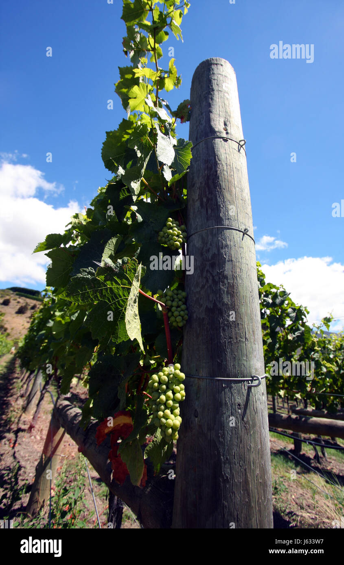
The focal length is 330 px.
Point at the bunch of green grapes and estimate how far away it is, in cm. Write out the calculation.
Location: (167, 400)
Edge pixels: (166, 440), (168, 365)
Size in pixels = √((168 - 166)² + (440 - 365)²) = 75 px
Physical size ≈ 13.1 cm
Depth = focal length · physical size / size in pixels = 330 · 13.1 / 75 = 57.6 cm
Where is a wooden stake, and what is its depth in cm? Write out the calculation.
Location: (220, 326)
Edge pixels: (216, 58), (223, 526)
Size in pixels = √((223 - 216)² + (526 - 58)²) = 468 px
Physical size ≈ 88.5 cm
Depth = focal length · physical size / size in pixels = 330 · 88.5 / 468 = 62.4 cm
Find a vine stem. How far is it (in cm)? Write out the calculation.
Location: (165, 323)
Edge pixels: (139, 288), (172, 362)
Size in pixels = √((172 - 139)² + (362 - 288)²) = 81 px
Physical size ≈ 16.5 cm
Depth = focal length · physical size / size in pixels = 330 · 16.5 / 81 = 67.2 cm
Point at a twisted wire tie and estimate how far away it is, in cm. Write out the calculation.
Location: (233, 379)
Edge pixels: (185, 376), (261, 381)
Size in pixels = √((261 - 185)² + (381 - 376)²) = 76 px
Physical size ≈ 14.0 cm
Depth = focal length · physical size / size in pixels = 330 · 14.0 / 76 = 60.8 cm
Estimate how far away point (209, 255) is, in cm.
66.3
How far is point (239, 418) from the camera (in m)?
0.57
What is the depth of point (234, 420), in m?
0.56
